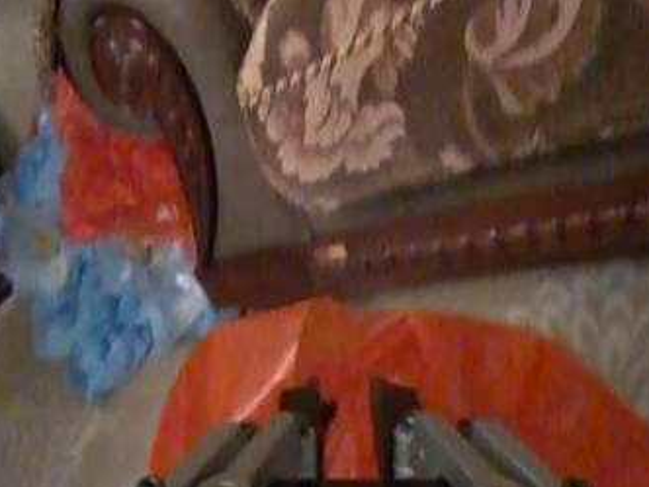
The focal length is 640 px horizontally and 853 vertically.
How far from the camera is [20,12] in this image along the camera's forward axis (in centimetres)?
210.4

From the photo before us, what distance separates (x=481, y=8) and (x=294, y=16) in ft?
0.772

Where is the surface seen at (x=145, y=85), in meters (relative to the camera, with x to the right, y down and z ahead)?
(-0.263, -0.175, 0.917)

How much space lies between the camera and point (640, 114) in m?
0.598

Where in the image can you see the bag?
(517,384)

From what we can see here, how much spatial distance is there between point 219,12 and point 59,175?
674 millimetres

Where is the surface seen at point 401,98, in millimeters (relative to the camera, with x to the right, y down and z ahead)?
(85, -120, 697)

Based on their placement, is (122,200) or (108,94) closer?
(108,94)

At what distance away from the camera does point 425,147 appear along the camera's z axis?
0.712 meters

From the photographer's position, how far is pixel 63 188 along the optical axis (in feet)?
4.195

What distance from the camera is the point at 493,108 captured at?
65.7 centimetres

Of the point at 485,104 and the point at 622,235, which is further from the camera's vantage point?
the point at 622,235

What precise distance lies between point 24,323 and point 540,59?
5.187ft

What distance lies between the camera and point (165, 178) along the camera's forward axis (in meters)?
1.172

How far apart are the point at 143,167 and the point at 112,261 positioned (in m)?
0.189

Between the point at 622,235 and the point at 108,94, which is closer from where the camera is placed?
the point at 622,235

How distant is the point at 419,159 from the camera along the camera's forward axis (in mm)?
721

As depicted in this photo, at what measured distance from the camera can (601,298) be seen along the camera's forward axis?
2.884 ft
